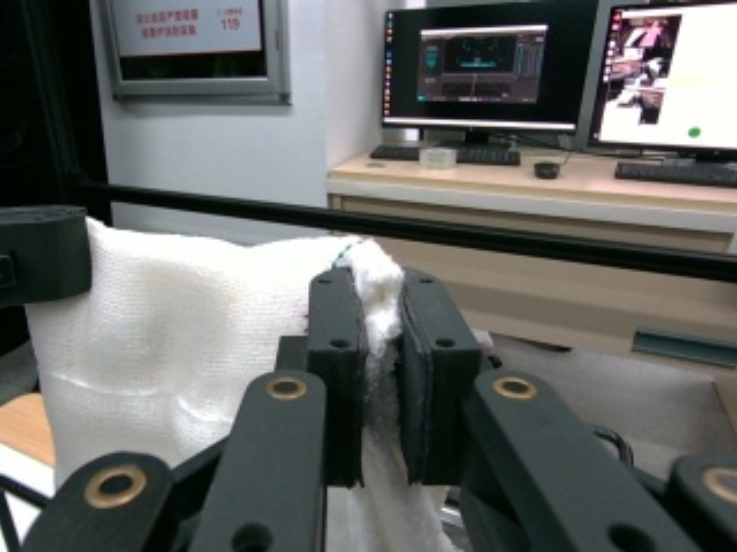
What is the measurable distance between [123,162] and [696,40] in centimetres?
167.4

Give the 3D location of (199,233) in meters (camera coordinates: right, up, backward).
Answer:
(-0.567, 0.142, -1.632)

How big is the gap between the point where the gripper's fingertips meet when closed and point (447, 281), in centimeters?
130.8

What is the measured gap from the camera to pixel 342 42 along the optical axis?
4.396 feet

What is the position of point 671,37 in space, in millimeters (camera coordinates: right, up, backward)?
(747, 592, -1297)

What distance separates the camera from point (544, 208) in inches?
46.98

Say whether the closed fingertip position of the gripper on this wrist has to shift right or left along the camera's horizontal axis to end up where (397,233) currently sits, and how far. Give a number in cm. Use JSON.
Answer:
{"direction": "right", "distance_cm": 5.7}

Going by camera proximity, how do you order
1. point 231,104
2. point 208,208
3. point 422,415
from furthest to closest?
point 231,104 → point 208,208 → point 422,415

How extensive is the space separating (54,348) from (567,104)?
1.577 meters

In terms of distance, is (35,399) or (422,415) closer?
(422,415)

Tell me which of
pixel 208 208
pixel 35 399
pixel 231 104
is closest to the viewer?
pixel 35 399

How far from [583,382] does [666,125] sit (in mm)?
848

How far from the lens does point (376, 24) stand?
5.061ft

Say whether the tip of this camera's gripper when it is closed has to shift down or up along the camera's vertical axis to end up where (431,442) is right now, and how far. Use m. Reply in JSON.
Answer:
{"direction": "down", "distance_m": 0.020}

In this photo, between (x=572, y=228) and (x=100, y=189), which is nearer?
(x=572, y=228)

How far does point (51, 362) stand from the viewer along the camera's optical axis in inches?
5.75

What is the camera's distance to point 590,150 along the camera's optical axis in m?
1.559

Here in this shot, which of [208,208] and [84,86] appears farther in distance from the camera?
[84,86]

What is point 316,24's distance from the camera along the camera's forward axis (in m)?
1.243

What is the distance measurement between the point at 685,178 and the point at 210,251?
1.373 m

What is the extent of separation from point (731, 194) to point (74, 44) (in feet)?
5.369

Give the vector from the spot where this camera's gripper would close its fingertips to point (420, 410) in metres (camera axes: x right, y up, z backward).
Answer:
(0.008, -0.014, 0.035)

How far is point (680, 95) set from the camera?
1.330 meters

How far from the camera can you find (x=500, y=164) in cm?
143.4

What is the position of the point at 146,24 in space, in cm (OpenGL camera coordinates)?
(-64.6, 73.4, -139.8)

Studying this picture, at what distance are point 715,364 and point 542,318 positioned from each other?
38.3 centimetres

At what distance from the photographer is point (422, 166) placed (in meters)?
1.404
